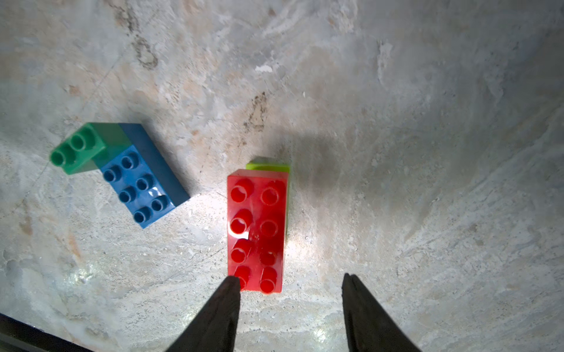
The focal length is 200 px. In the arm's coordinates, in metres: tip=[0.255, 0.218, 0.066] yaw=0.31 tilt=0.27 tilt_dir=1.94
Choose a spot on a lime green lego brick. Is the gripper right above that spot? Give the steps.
Lime green lego brick: pixel (95, 144)
Where the gripper would land: (287, 253)
Error right in the picture ≈ -0.110 m
Error up in the picture ≈ 0.061 m
Picture right, in the arm's axes = (cos(yaw), sin(yaw)) = (cos(0.31), sin(0.31)) = (0.952, 0.305)
Picture up, in the arm's axes = (-sin(yaw), cos(yaw)) = (-0.305, 0.952)
Move = error right * picture right + error up * picture up = -0.110 * (0.952, 0.305) + 0.061 * (-0.305, 0.952) = (-0.123, 0.025) m
New position = tip + move = (0.255, 0.218) + (-0.123, 0.025) = (0.132, 0.243) m
Length of the move = sqrt((-0.123)^2 + 0.025^2) = 0.126 m
Lined up (within 0.02 m)? 0.126 >= 0.02, so no
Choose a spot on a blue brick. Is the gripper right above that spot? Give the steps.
Blue brick: pixel (143, 181)
Where the gripper would land: (287, 253)
Error right in the picture ≈ -0.098 m
Error up in the picture ≈ 0.037 m
Picture right, in the arm's axes = (cos(yaw), sin(yaw)) = (cos(0.31), sin(0.31)) = (0.952, 0.305)
Picture up, in the arm's axes = (-sin(yaw), cos(yaw)) = (-0.305, 0.952)
Move = error right * picture right + error up * picture up = -0.098 * (0.952, 0.305) + 0.037 * (-0.305, 0.952) = (-0.105, 0.005) m
New position = tip + move = (0.255, 0.218) + (-0.105, 0.005) = (0.150, 0.223) m
Length of the move = sqrt((-0.105)^2 + 0.005^2) = 0.105 m
Lined up (within 0.02 m)? 0.105 >= 0.02, so no
